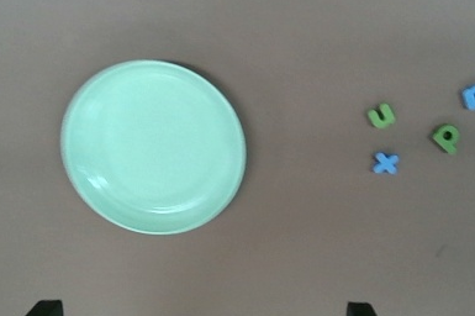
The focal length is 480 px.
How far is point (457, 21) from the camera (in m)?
0.50
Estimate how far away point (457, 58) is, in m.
0.51
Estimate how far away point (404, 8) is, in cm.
49.8
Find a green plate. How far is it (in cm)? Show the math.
Pixel: (152, 137)
Endpoints: (62, 147), (244, 147)
Size in the image = 244 - 62 = 182 px
Actual size ≈ 20.1 cm
Depth = focal length * actual size / size in the image = 480 * 20.1 / 182 = 53.0 cm
